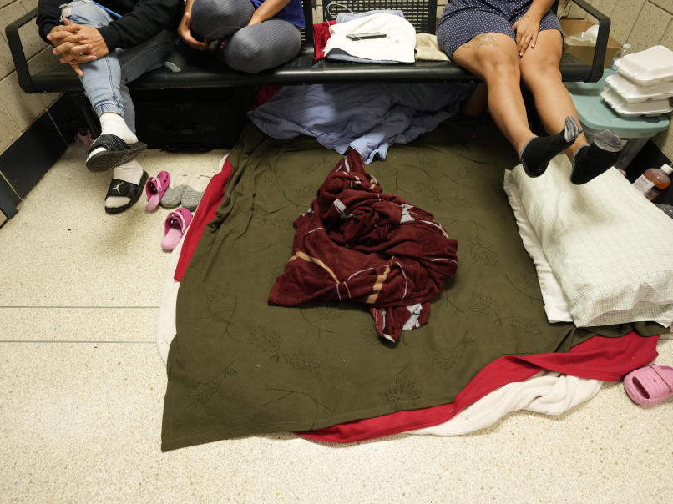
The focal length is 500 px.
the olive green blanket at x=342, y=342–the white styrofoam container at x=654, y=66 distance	4.8 feet.
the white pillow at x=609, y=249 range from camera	4.8 feet.
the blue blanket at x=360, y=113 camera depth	7.1 feet.
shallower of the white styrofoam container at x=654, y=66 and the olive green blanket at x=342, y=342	The olive green blanket.
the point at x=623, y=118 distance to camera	6.2 feet.
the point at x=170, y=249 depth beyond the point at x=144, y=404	1.3 feet.
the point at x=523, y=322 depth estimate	5.0 feet.
